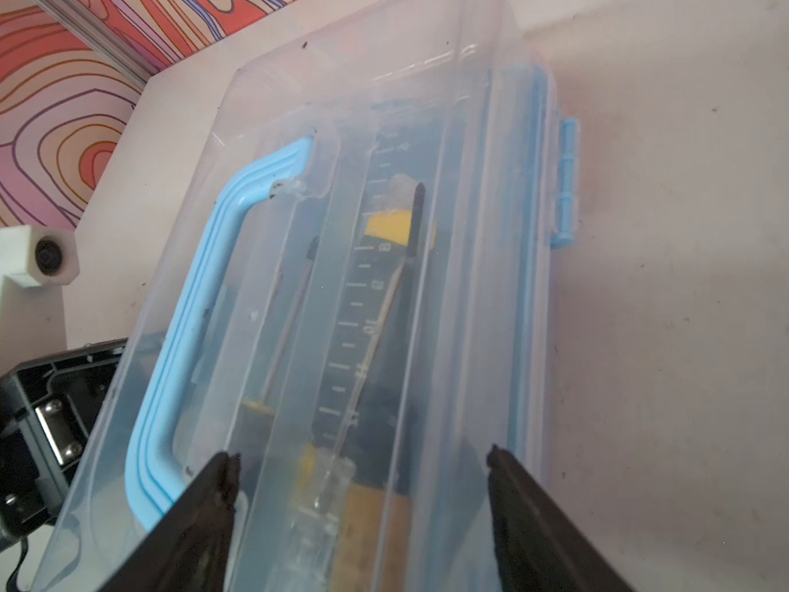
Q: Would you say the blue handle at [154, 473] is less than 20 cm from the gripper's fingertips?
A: yep
